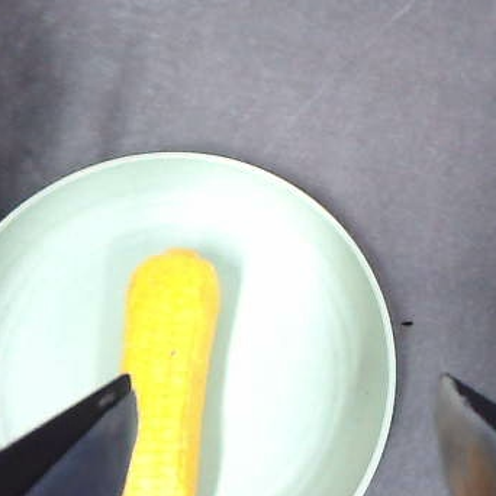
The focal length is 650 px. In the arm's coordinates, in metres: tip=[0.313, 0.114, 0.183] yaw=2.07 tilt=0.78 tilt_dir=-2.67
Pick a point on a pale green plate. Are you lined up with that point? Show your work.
Pale green plate: pixel (25, 338)
Going straight down, the gripper lands at: (271, 473)
Error right in the image ≈ -0.115 m
Error up in the image ≈ 0.057 m
Image right, in the arm's axes = (cos(yaw), sin(yaw)) = (cos(2.07), sin(2.07)) = (-0.479, 0.878)
Image up, in the arm's axes = (-sin(yaw), cos(yaw)) = (-0.878, -0.479)
Move = error right · image right + error up · image up = -0.115 · (-0.479, 0.878) + 0.057 · (-0.878, -0.479) = (0.005, -0.128) m
New position = tip + move = (0.313, 0.114) + (0.005, -0.128) = (0.318, -0.014) m
Distance to move = √(0.005² + (-0.128)²) = 0.128 m
Lined up (within 0.02 m)? 0.128 ≥ 0.02, so no
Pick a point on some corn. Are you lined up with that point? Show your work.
Corn: pixel (174, 295)
Going straight down, the gripper lands at: (271, 473)
Error right in the image ≈ -0.043 m
Error up in the image ≈ 0.067 m
Image right, in the arm's axes = (cos(yaw), sin(yaw)) = (cos(2.07), sin(2.07)) = (-0.479, 0.878)
Image up, in the arm's axes = (-sin(yaw), cos(yaw)) = (-0.878, -0.479)
Move = error right · image right + error up · image up = -0.043 · (-0.479, 0.878) + 0.067 · (-0.878, -0.479) = (-0.038, -0.070) m
New position = tip + move = (0.313, 0.114) + (-0.038, -0.070) = (0.275, 0.044) m
Distance to move = √((-0.038)² + (-0.070)²) = 0.080 m
Lined up (within 0.02 m)? 0.080 ≥ 0.02, so no
